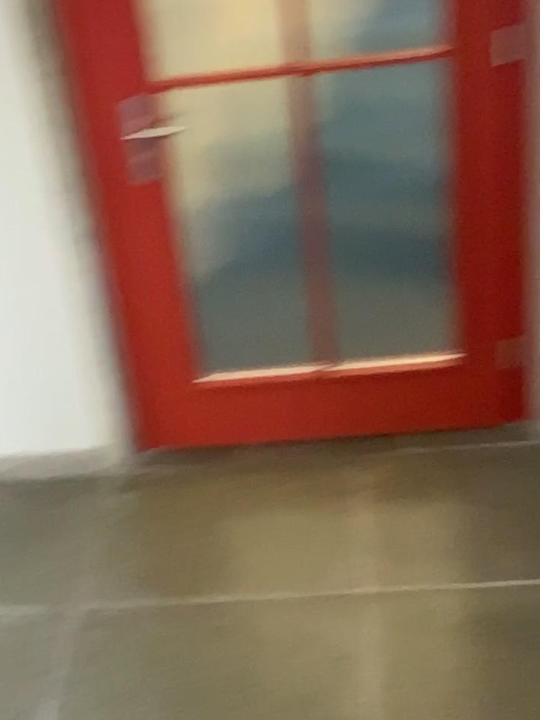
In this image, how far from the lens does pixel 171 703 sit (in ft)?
8.77

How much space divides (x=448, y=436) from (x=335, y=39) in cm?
117

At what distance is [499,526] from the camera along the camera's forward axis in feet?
10.2

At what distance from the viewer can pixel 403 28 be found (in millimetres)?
3075

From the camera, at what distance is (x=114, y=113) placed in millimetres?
3145

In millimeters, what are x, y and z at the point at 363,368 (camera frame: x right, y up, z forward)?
(271, -24, 3513)

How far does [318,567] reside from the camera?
3.06m

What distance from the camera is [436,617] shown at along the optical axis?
2833mm

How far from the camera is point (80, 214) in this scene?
3.26 m

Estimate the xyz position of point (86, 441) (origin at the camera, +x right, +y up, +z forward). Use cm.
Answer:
(-55, -24, 358)

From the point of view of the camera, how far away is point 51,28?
3.01 m

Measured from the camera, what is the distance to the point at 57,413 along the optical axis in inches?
139

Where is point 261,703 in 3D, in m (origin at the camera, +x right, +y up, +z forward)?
(-0.02, -0.75, 2.64)
